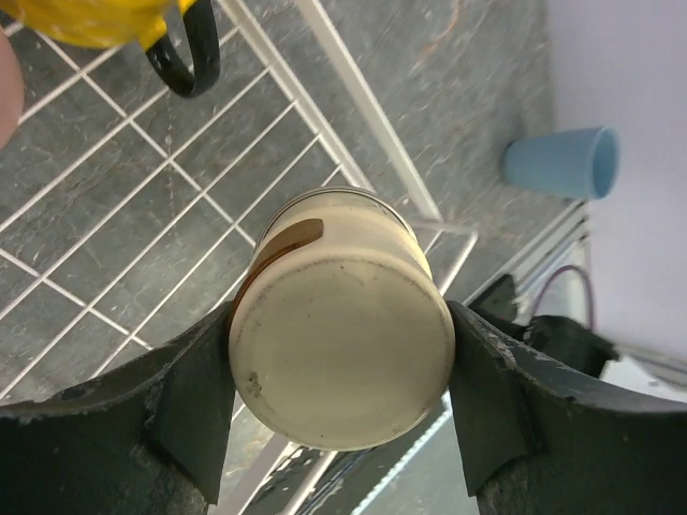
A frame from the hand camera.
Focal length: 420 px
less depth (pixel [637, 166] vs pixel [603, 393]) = pixel [603, 393]
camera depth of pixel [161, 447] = 8.1 centimetres
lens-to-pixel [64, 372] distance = 24.7 centimetres
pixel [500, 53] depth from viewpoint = 46.5 centimetres
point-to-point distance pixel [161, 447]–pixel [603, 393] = 8.2 centimetres
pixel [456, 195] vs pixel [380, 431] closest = pixel [380, 431]
